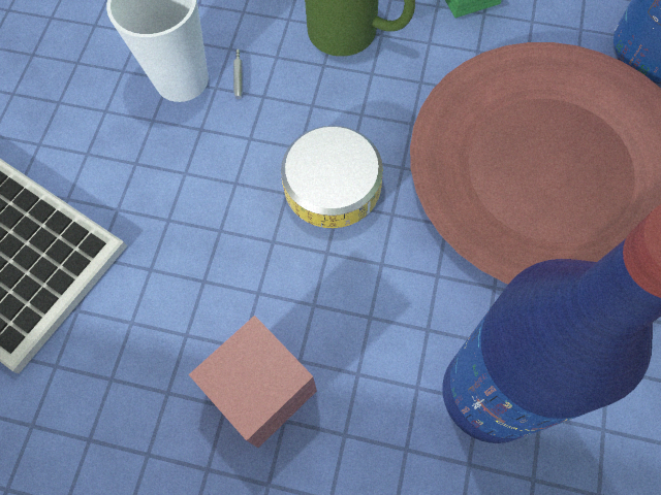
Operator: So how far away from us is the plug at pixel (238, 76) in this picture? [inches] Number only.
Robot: 23.2
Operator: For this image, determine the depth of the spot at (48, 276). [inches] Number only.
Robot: 20.1
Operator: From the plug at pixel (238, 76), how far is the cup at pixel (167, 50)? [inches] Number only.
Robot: 3.5
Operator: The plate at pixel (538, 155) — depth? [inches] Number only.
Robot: 21.8
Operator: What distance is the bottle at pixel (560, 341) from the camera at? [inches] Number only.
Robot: 10.8
